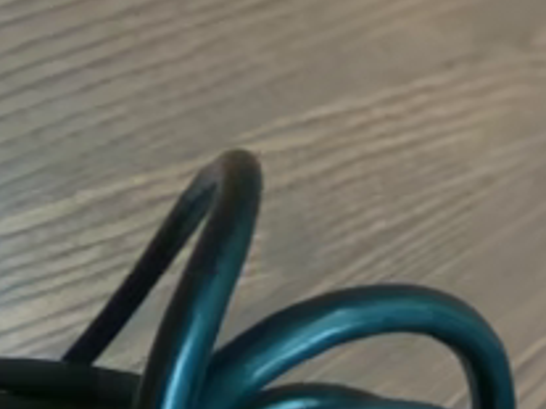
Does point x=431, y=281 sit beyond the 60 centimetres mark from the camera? no
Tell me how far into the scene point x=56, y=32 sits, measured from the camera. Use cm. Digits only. 37.6
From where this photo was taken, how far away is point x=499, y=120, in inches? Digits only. 21.7
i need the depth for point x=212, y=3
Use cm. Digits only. 44.0
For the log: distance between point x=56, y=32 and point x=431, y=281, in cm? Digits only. 23.1
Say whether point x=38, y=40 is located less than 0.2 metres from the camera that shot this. no
